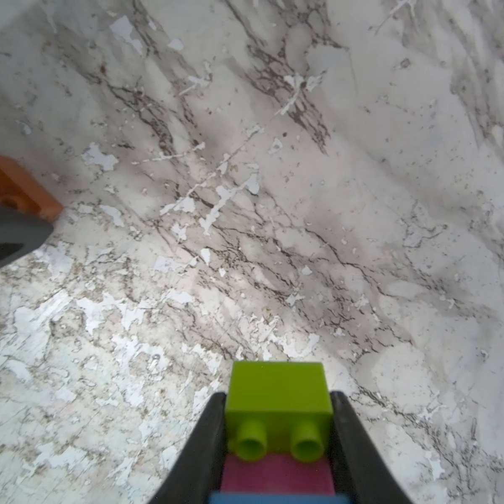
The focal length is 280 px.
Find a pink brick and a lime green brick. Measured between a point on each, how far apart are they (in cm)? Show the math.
Pink brick: at (275, 475), depth ≈ 7.8 cm
Lime green brick: at (278, 410), depth ≈ 7.9 cm
Gap across the image ≈ 1.6 cm
Depth gap = 7.9 - 7.8 = 0.1 cm
Distance = sqrt(gap across the image^2 + depth gap^2) = sqrt(1.6^2 + 0.1^2) = 1.6 cm
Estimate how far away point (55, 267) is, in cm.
15.1
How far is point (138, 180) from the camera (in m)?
0.153
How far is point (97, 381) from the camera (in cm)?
16.6
